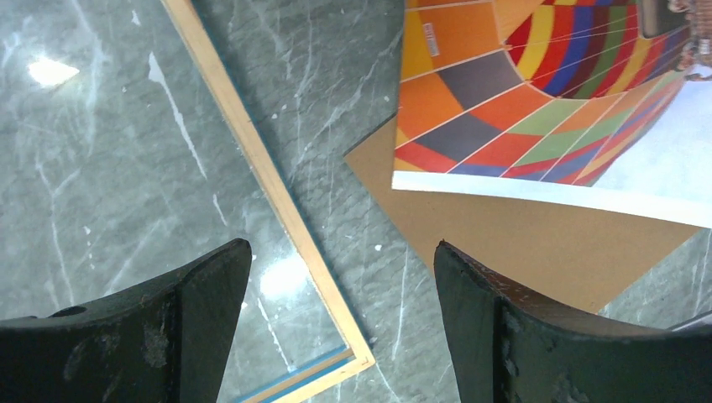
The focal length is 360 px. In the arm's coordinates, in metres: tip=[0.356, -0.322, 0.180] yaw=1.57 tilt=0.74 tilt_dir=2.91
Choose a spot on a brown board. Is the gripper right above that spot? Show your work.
Brown board: at (577, 252)
Where the gripper would land: (308, 190)
Gap right in the picture ≈ 0.272 m
Gap up in the picture ≈ -0.068 m
Picture right, in the arm's axes = (cos(yaw), sin(yaw)) = (cos(1.57), sin(1.57)) = (0.001, 1.000)
Picture up, in the arm's axes = (-sin(yaw), cos(yaw)) = (-1.000, 0.001)
Move = gap right × picture right + gap up × picture up = 0.272 × (0.001, 1.000) + (-0.068) × (-1.000, 0.001) = (0.068, 0.272) m
Target = tip + move = (0.356, -0.322) + (0.068, 0.272) = (0.424, -0.050) m
Length of the move = √(0.068² + 0.272²) = 0.280 m
Lined up (within 0.02 m)? 0.280 ≥ 0.02, so no
